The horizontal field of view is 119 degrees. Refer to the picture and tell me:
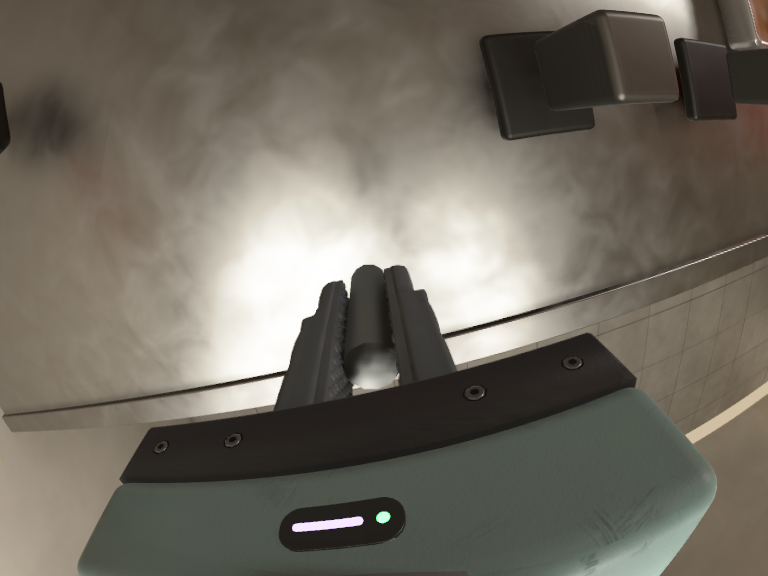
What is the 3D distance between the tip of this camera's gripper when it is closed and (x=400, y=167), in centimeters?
17.9

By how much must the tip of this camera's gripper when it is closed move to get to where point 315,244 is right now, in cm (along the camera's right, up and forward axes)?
(-5.7, 4.5, 16.0)

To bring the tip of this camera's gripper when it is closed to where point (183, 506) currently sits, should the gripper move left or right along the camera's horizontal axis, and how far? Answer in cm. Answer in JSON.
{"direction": "left", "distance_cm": 2.9}

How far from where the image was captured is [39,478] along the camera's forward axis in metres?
0.601

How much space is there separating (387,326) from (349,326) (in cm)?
1.6

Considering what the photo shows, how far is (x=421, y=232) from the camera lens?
346mm

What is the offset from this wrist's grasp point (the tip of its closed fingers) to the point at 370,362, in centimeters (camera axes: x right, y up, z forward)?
(0.3, -2.2, -6.0)

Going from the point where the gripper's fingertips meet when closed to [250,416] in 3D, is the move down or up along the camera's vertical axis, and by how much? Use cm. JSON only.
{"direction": "down", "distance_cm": 2.5}

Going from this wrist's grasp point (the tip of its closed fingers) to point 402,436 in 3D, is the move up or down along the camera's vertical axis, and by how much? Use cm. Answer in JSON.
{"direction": "down", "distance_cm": 2.2}

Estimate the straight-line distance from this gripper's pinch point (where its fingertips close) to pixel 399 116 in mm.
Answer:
198

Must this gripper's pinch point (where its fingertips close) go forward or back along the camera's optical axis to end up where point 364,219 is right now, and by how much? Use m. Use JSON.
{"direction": "forward", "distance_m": 0.153}

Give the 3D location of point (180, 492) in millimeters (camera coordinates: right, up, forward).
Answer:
(-38, -39, 55)

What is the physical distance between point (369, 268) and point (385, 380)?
0.262 feet

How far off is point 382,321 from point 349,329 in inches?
0.51

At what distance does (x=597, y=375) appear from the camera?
6.0 centimetres

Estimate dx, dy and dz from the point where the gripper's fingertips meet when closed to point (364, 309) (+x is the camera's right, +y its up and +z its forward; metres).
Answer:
(0.000, -0.005, -0.038)

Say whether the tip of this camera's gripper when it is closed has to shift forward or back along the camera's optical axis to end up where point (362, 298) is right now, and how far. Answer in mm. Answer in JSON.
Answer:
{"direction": "back", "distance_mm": 27}

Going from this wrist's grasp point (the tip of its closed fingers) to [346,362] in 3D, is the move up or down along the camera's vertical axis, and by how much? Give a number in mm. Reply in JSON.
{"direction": "down", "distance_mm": 22}

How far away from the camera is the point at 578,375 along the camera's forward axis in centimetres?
6.2

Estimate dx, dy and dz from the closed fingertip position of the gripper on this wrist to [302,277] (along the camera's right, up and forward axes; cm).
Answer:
(-7.2, 1.4, 17.1)
